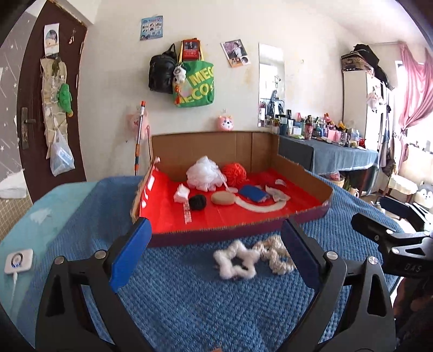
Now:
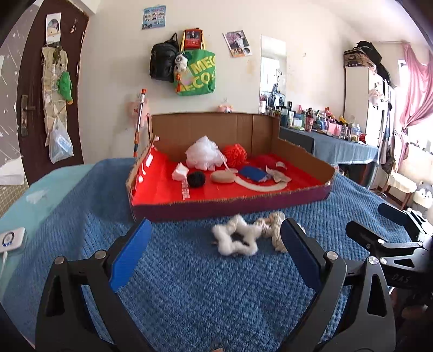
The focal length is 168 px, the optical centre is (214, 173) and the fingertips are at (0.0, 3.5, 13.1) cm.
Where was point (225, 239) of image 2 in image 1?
[225, 264]
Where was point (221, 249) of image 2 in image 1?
[222, 273]
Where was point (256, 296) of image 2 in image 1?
[253, 315]
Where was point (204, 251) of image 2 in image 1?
[206, 275]
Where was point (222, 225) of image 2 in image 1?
[223, 251]
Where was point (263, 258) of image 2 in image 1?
[261, 281]
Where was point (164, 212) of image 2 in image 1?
[168, 240]
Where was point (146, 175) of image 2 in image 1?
[148, 200]
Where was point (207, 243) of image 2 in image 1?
[209, 268]
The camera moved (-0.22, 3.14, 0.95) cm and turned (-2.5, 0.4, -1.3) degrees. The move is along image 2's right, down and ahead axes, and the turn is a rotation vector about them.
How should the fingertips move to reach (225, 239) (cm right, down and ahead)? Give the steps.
In image 1: (225, 264)
Lens distortion: too large to triangulate
Estimated depth ~ 19.4 cm
Right of the camera ~ 1.3 cm
Down from the camera ~ 8.1 cm
Offset = (right, down, depth) - fingertips = (1.3, 8.1, 19.4) - (0.0, 3.5, 13.1) = (1.3, 4.6, 6.3) cm
Is that point where the fingertips would close? no
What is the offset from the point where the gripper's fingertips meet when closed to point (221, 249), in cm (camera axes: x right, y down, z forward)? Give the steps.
In image 1: (222, 273)
Lens distortion: too large to triangulate
Estimated depth ~ 18.2 cm
Right of the camera ~ 0.7 cm
Down from the camera ~ 8.9 cm
Offset = (right, down, depth) - fingertips = (0.7, 8.9, 18.2) - (0.0, 3.5, 13.1) = (0.7, 5.4, 5.1) cm
Is that point where the fingertips would close? no
